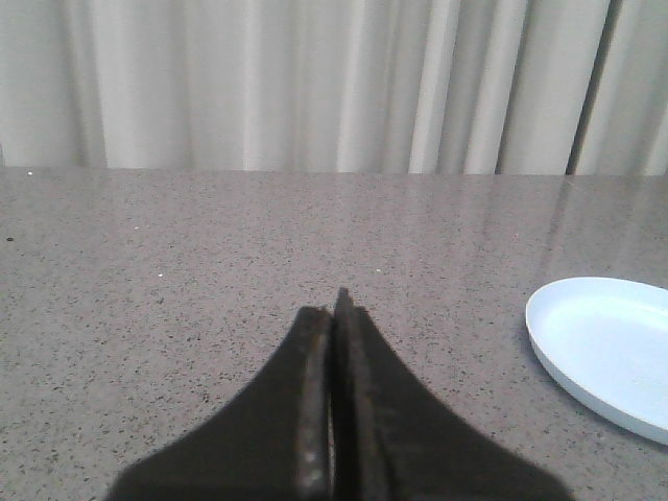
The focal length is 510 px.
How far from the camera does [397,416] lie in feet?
0.24

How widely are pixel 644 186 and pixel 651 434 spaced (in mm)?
551

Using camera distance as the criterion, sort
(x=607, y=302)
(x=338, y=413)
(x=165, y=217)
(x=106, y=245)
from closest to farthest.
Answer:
1. (x=338, y=413)
2. (x=607, y=302)
3. (x=106, y=245)
4. (x=165, y=217)

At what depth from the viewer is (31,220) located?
540 millimetres

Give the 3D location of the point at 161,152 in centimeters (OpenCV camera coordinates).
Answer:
(-23.5, -10.1, 69.4)

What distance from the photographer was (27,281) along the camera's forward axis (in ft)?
1.44

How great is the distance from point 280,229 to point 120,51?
300 millimetres

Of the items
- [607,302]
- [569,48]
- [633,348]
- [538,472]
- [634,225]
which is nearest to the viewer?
[538,472]

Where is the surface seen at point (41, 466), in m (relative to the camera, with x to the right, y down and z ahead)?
(-0.159, 0.129, 0.279)

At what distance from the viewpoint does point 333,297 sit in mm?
442

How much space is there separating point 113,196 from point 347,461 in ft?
1.94

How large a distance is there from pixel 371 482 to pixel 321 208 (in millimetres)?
554

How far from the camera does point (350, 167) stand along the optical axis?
739mm

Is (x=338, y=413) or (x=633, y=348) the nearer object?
(x=338, y=413)

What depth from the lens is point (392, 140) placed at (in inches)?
29.12

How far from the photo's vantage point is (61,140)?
679mm

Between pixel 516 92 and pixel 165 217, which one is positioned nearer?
pixel 165 217

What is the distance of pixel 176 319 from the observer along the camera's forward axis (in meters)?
0.40

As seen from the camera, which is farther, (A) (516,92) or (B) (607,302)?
(A) (516,92)

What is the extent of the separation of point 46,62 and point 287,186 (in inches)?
13.00

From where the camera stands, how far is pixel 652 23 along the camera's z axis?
0.69m

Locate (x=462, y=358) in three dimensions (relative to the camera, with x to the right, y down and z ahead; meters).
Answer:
(0.095, 0.097, 0.380)

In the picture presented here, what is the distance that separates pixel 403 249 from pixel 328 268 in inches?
3.57
